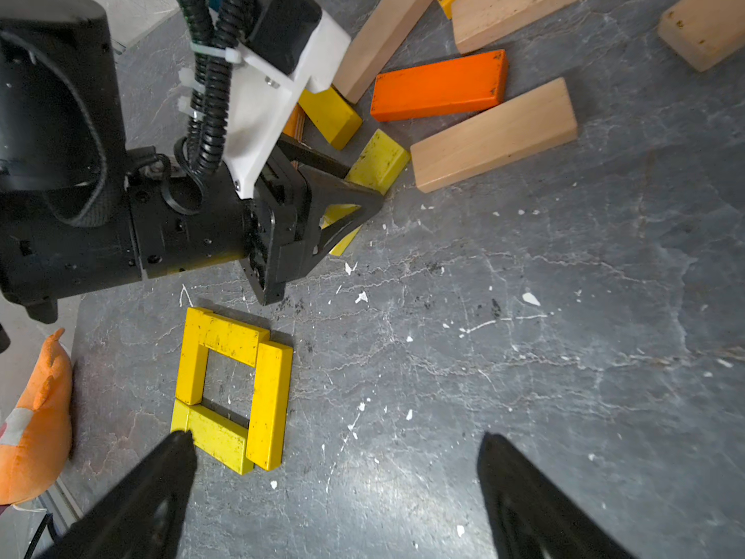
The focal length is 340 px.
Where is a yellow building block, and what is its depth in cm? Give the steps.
Pixel: (326, 106)
Endpoints: (316, 126), (345, 100)
Size in pixels = √((345 - 316)² + (126 - 100)²) = 39 px
Actual size ≈ 3.0 cm
Depth = focal length × actual size / size in pixels = 340 × 3.0 / 39 = 26.2 cm
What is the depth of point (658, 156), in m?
0.17
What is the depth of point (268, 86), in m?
0.15
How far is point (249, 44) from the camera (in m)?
0.13
